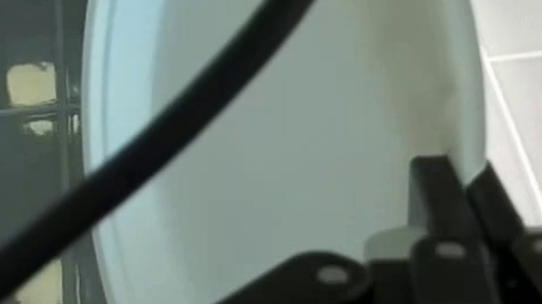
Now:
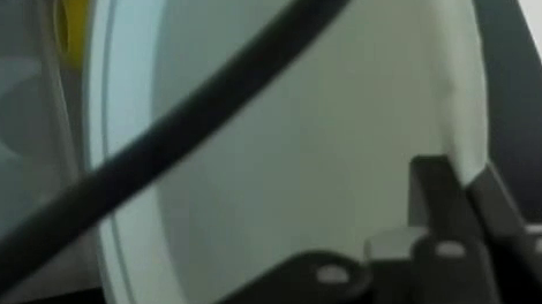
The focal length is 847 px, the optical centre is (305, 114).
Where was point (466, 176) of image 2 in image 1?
on the gripper
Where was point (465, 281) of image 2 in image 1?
on the gripper
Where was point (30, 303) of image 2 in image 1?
out of view
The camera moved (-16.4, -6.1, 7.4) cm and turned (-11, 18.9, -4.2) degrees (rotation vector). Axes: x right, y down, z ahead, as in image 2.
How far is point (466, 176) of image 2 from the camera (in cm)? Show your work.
In image 1: it moves with the camera, so can't triangulate
Depth by eye: about 15.8 cm
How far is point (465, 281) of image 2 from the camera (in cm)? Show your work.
In image 1: it moves with the camera, so can't triangulate
Depth by eye: about 11.8 cm
